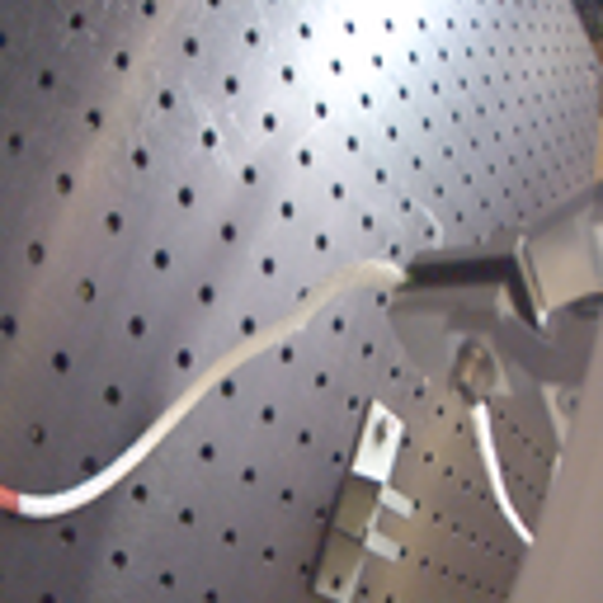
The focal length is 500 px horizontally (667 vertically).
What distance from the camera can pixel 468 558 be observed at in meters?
0.34

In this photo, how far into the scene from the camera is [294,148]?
0.826 feet

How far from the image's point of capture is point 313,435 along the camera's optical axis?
0.851 ft

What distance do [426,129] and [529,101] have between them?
0.15 metres

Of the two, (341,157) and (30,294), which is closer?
(30,294)

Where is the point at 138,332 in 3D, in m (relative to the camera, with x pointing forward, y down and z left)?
(0.217, 0.009, 0.076)

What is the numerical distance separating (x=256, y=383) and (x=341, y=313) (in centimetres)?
5.9

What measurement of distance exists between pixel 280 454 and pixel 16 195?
155mm

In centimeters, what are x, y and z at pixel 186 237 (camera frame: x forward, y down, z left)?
(21.8, -2.3, 5.4)

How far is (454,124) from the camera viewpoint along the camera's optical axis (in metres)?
0.33

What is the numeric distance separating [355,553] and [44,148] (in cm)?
22.6

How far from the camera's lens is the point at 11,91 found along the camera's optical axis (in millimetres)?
171

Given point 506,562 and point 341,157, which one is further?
point 506,562

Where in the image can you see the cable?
(233, 355)

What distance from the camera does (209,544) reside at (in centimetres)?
22.4

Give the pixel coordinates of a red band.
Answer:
(7,501)

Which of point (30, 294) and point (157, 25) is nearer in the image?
point (30, 294)

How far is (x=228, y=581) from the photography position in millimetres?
229

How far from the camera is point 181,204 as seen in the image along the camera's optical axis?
0.23 meters
